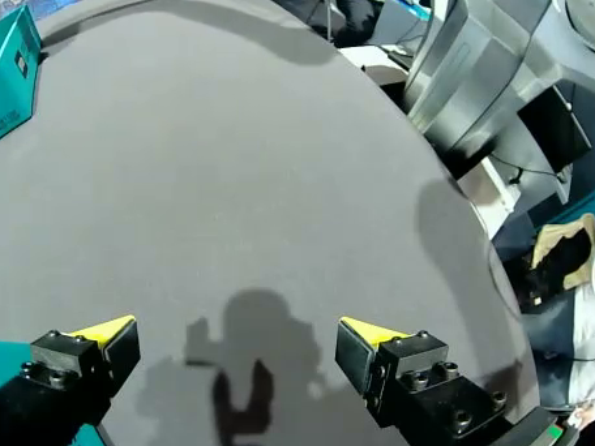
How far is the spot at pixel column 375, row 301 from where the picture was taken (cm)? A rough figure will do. 31cm
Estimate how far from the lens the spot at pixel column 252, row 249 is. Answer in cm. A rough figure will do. 30cm
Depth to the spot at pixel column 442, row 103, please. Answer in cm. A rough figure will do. 62cm
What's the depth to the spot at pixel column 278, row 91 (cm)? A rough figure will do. 40cm
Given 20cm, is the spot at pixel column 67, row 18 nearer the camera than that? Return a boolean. false
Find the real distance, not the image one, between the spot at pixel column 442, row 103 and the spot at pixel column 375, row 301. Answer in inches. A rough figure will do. 24in
